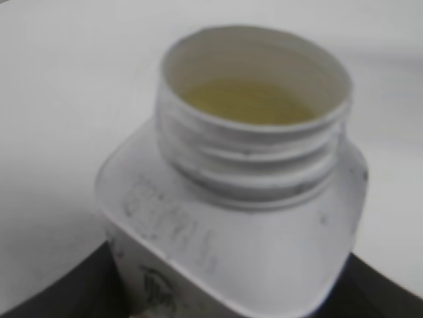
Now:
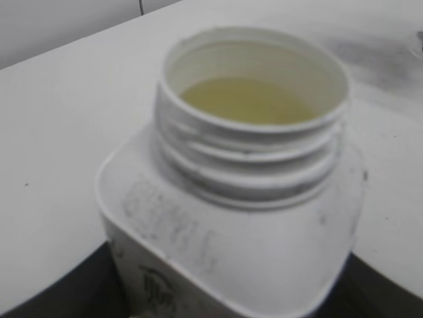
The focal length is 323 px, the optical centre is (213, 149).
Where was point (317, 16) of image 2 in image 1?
out of view
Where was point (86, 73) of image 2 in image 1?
out of view
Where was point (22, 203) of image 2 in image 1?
out of view
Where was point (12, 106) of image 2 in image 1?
out of view
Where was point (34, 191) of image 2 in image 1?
out of view
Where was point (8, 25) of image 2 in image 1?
out of view
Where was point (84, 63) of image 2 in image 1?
out of view
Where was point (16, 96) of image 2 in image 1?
out of view
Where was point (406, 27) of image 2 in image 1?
out of view
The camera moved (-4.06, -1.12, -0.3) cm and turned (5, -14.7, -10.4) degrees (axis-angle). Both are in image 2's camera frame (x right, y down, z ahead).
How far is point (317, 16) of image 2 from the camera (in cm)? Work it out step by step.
Match in image 1: out of view, so can't triangulate
Depth by eye ~ 44.5 cm
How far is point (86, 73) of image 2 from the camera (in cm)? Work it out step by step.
Match in image 1: out of view, so can't triangulate
Depth by eye ~ 27.6 cm
